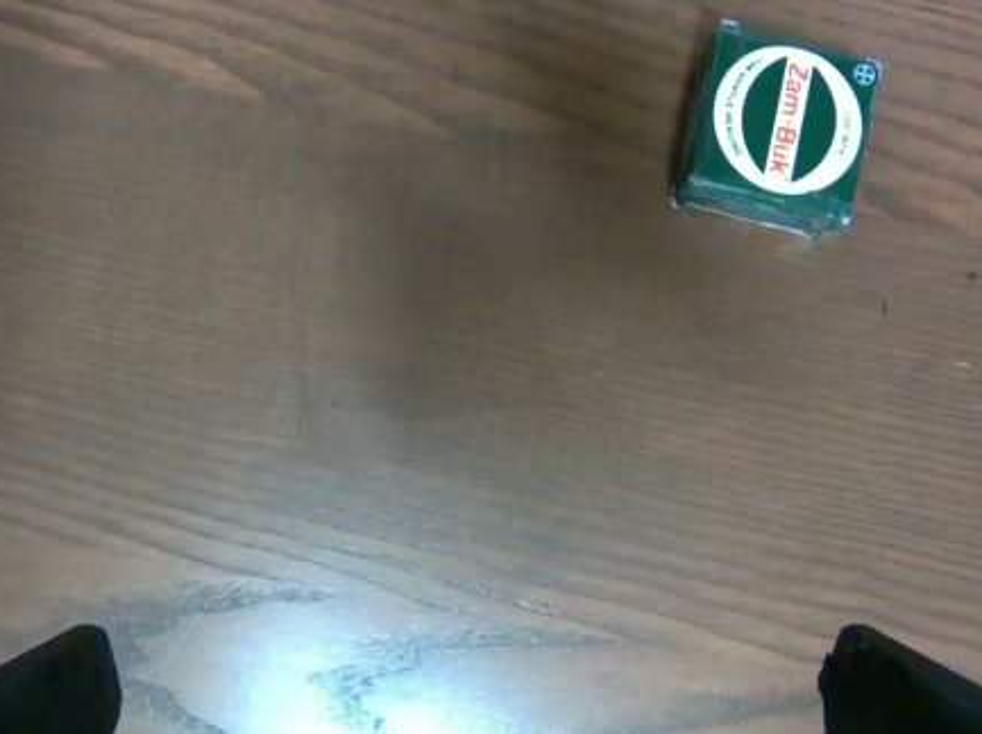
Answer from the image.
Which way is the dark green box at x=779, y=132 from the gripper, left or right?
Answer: That's right.
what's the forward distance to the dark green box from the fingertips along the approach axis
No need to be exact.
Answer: Around 213 mm forward.
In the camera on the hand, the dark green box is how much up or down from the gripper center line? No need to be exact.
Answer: I'd say 46 mm up.
